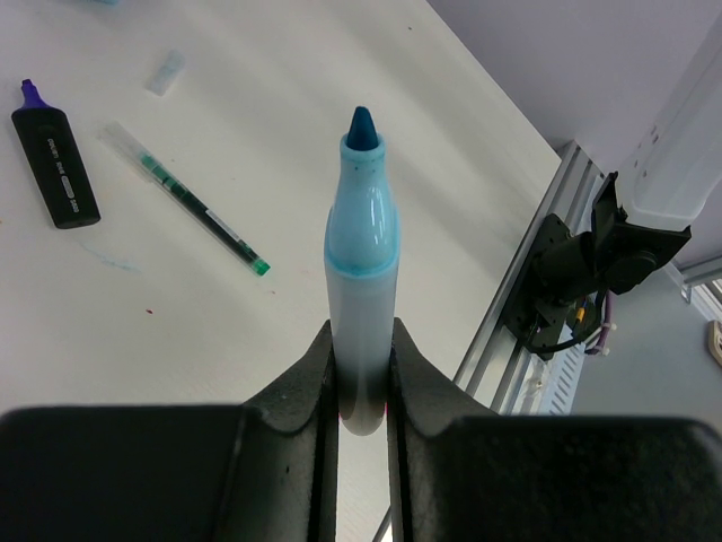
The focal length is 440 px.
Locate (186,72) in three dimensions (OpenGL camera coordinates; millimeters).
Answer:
(-144, 159, -349)

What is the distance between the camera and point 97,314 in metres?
0.254

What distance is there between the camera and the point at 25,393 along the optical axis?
0.224m

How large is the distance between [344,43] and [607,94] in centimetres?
40.0

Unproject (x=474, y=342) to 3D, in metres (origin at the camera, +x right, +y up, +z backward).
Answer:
(0.100, -0.065, -0.412)

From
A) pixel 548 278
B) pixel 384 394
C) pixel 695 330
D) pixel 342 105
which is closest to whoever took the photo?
pixel 384 394

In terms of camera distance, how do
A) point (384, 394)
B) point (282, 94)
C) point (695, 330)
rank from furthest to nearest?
point (695, 330), point (282, 94), point (384, 394)

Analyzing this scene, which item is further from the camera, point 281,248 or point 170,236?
point 281,248

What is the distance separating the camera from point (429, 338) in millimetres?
384

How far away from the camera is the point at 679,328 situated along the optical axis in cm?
64.8

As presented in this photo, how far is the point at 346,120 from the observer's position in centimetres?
42.9

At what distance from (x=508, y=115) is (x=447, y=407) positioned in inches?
24.08

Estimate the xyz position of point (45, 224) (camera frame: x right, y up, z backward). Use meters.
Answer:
(-0.189, 0.029, -0.256)

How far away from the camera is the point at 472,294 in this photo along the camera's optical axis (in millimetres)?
434

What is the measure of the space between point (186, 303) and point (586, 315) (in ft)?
1.435

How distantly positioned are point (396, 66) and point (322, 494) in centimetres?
51.7

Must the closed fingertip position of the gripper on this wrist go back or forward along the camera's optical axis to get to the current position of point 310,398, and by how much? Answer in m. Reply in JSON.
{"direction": "back", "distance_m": 0.066}

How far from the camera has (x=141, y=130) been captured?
310 mm

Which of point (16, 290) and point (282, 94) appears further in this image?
point (282, 94)

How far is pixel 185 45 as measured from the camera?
0.357 m

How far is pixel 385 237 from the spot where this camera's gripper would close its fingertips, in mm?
76

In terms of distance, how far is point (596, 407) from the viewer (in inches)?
18.70

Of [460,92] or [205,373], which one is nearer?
[205,373]

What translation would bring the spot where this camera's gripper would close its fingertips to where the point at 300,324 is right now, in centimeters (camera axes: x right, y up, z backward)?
(-4.7, -1.9, -17.3)

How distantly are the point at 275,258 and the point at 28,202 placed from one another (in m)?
0.153

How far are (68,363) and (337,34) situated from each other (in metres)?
0.405

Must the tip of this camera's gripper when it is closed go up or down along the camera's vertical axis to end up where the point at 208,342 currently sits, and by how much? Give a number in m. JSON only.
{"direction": "down", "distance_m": 0.026}
